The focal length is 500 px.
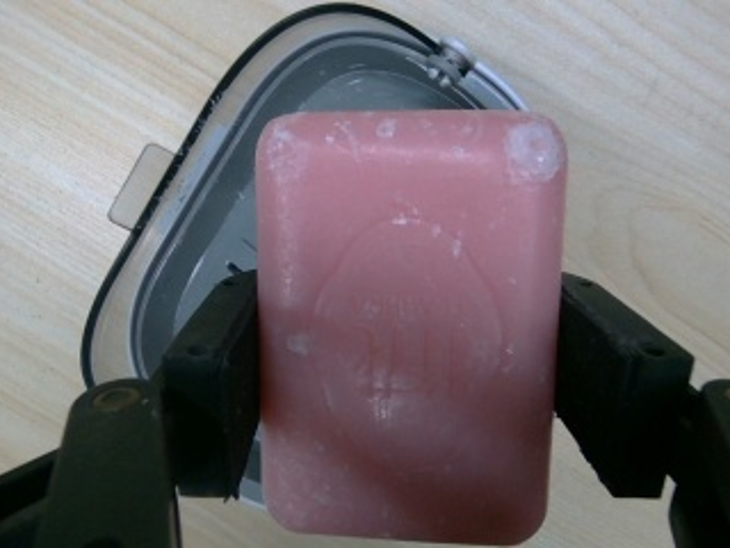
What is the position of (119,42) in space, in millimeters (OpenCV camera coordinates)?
(-81, -77, 162)

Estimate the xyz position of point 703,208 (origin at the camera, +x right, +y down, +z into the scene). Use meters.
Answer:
(0.111, -0.021, 0.163)

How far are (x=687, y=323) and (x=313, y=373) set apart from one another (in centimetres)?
14.8

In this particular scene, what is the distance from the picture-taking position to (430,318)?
7.9 centimetres

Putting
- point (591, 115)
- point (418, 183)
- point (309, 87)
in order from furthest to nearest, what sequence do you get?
point (591, 115) > point (309, 87) > point (418, 183)

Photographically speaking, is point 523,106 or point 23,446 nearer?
point 523,106

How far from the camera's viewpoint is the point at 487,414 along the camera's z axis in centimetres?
8.2

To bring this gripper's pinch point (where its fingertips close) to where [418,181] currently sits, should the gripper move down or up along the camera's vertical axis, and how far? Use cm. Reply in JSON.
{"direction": "up", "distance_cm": 2.1}

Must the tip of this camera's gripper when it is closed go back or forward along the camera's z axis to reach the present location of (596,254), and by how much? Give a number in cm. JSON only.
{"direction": "forward", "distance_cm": 5.5}

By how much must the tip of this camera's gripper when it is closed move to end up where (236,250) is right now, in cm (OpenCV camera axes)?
(-4.6, -1.4, 3.5)

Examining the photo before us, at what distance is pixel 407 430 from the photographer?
0.08 m

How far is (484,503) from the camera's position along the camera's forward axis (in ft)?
0.28

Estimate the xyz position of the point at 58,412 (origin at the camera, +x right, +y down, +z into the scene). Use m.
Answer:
(-0.118, 0.053, 0.188)

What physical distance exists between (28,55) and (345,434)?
169 millimetres

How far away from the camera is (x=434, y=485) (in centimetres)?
8.4

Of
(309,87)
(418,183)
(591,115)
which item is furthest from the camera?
(591,115)

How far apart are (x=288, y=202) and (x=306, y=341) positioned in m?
0.02

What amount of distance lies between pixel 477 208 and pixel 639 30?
123 millimetres

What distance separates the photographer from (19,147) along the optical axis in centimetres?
17.0

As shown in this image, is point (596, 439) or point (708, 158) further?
point (708, 158)

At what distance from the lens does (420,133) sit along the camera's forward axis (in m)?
0.07

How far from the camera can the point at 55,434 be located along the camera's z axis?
19.0 centimetres

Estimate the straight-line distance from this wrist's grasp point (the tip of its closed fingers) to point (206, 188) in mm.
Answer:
65

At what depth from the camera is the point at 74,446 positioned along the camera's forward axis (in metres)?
0.06

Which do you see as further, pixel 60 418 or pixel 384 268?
pixel 60 418

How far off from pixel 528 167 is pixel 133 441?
6.5 centimetres
